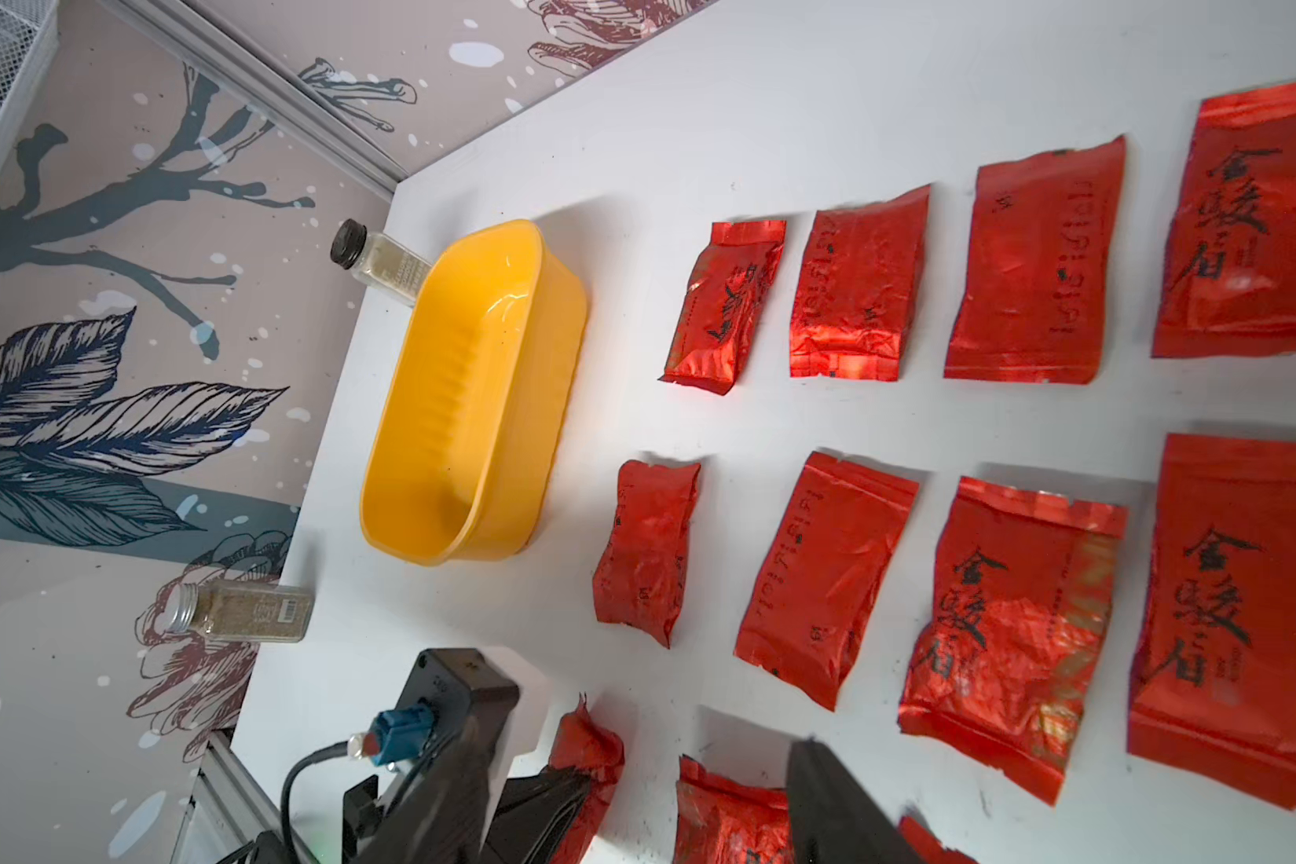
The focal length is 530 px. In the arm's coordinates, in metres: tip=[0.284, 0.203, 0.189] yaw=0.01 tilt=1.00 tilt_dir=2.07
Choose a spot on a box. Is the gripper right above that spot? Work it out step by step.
Box: at (470, 391)
Where the gripper would land: (876, 724)
Error right in the picture ~ -0.315 m
Error up in the picture ~ 0.250 m
Picture right, in the arm's axes = (cos(yaw), sin(yaw)) = (cos(0.01), sin(0.01)) = (1.000, 0.010)
Picture up, in the arm's axes = (-sin(yaw), cos(yaw)) = (-0.010, 1.000)
Move = error right * picture right + error up * picture up = -0.315 * (1.000, 0.010) + 0.250 * (-0.010, 1.000) = (-0.318, 0.247) m
New position = tip + move = (0.284, 0.203) + (-0.318, 0.247) = (-0.034, 0.450) m
Distance to move = sqrt((-0.318)**2 + 0.247**2) = 0.403 m
Lined up (within 0.02 m)? 0.403 >= 0.02, so no
